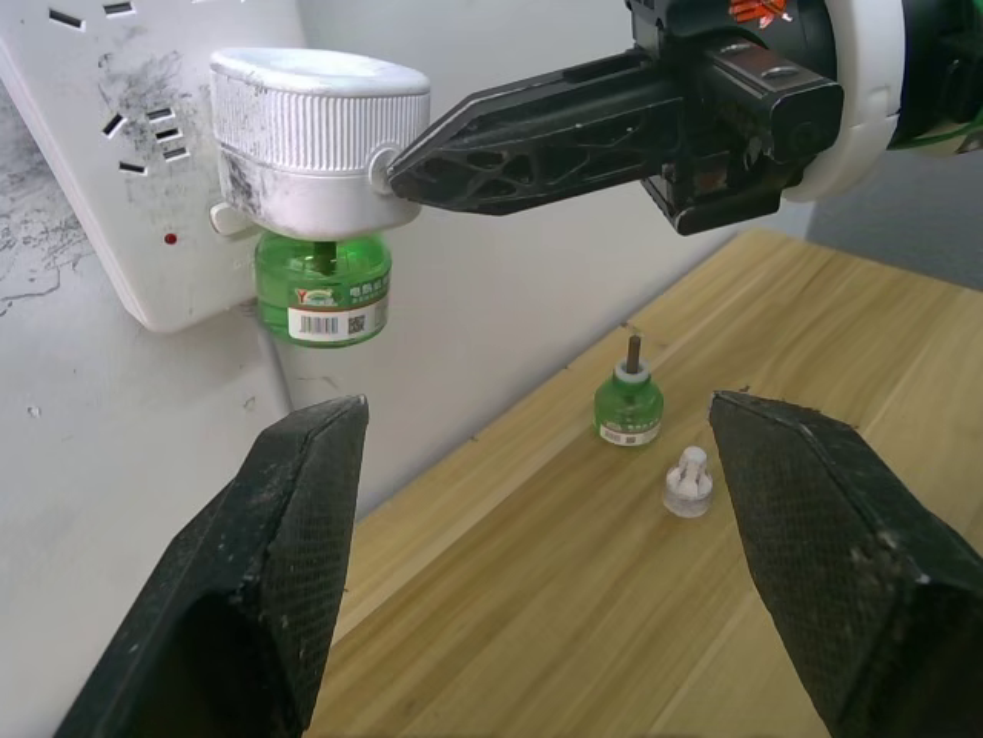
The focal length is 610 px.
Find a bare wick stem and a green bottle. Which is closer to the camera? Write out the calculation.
Bare wick stem: pixel (633, 354), depth ≈ 38.3 cm
Green bottle: pixel (320, 286), depth ≈ 18.4 cm
Comparison: 18.4 < 38.3
Closer: green bottle
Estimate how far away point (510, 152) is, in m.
0.14
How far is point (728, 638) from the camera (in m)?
0.29
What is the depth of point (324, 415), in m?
0.08
